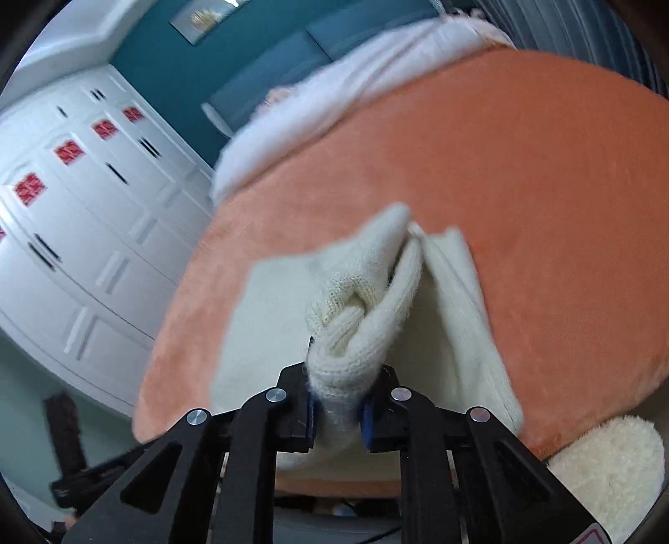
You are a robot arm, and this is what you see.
Input: How far into the scene is the point at (330,96), counting from the camera? Tell me briefly.
Output: In this image, the depth of the point at (330,96) is roughly 83.3 cm.
Input: How far into the scene is the point at (366,133), counting from the camera? Tell me briefly.
Output: In this image, the depth of the point at (366,133) is roughly 62.2 cm.
Input: How far into the scene is the point at (467,349), counting from the camera? Tell me briefly.
Output: In this image, the depth of the point at (467,349) is roughly 16.7 cm.
Input: How far into the scene is the point at (202,212), counting from the camera? Tell me briefly.
Output: In this image, the depth of the point at (202,212) is roughly 177.2 cm.
Input: How far into the scene is the point at (525,330), counting from the camera? Tell me briefly.
Output: In this image, the depth of the point at (525,330) is roughly 16.2 cm.
Input: How far into the scene is the point at (221,214), counting from the camera? Tell me briefly.
Output: In this image, the depth of the point at (221,214) is roughly 98.4 cm.
Input: Camera distance of the point at (129,190)? Tell me briefly.
Output: The range from the camera to the point at (129,190) is 119.2 cm.
